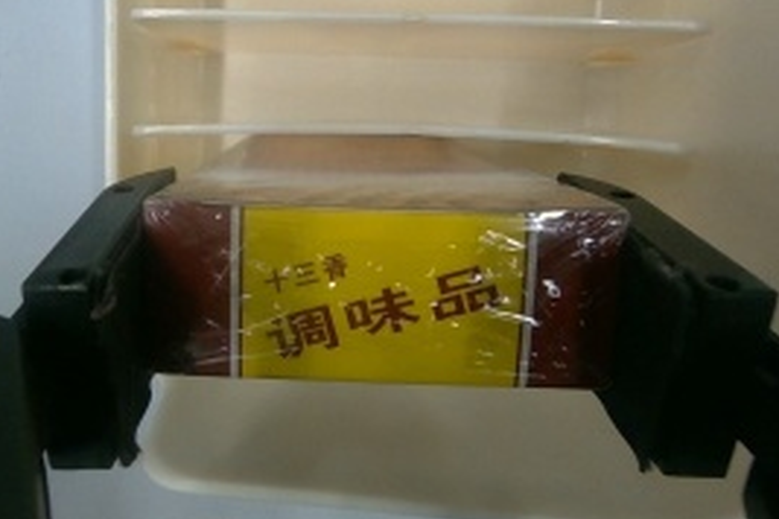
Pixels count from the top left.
Q1. What does the yellow label at (380, 295) measure lengthwise, in centimetres?
A1. 3.1 centimeters

Q2. Say the depth of the yellow label at (380, 295). (Unit: centimetres)
A2. 6.7 centimeters

